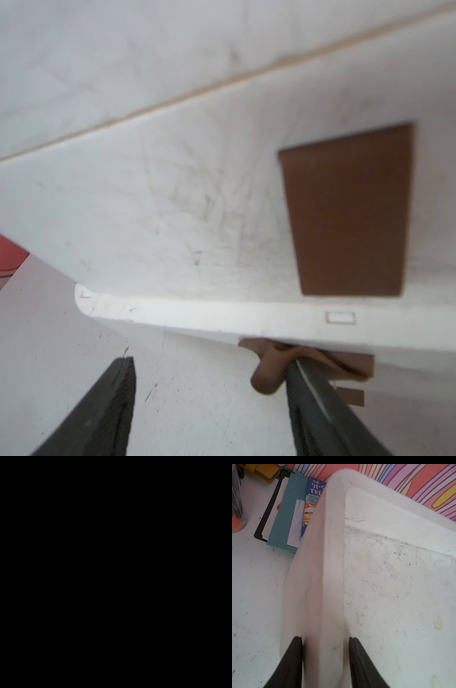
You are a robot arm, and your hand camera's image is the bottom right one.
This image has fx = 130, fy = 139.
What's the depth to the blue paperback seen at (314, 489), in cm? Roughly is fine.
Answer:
It's roughly 36 cm from the lens.
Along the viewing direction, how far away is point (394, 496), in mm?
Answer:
Point (394, 496) sits about 113 mm away.
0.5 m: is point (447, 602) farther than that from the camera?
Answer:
No.
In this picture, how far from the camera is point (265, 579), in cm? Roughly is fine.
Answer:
That's 28 cm.
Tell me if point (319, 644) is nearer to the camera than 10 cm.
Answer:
Yes.
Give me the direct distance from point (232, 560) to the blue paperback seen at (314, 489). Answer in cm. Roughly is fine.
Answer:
The distance is about 28 cm.
